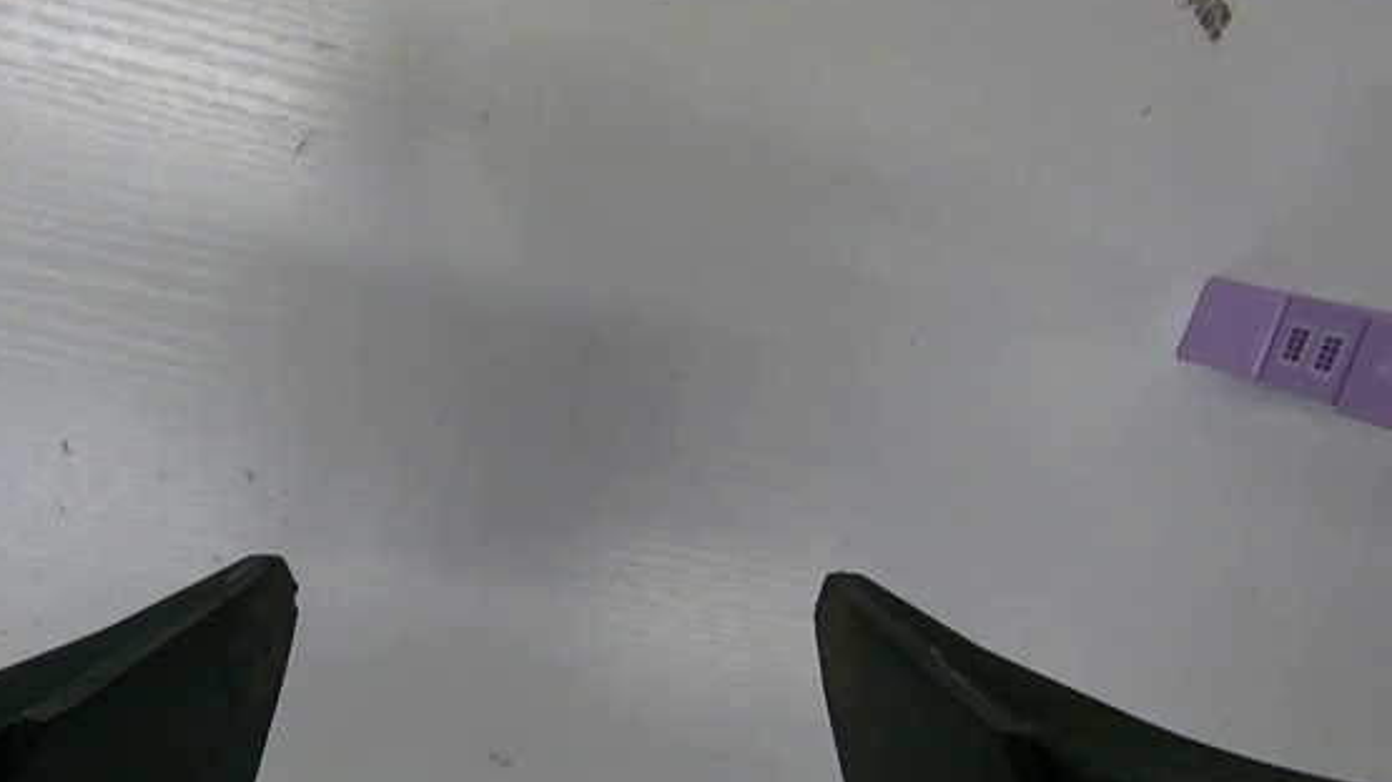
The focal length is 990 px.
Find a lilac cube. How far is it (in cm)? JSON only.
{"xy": [1232, 327], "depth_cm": 33.2}
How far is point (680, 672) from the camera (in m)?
0.350
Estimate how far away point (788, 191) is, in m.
0.299
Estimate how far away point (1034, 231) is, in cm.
32.0
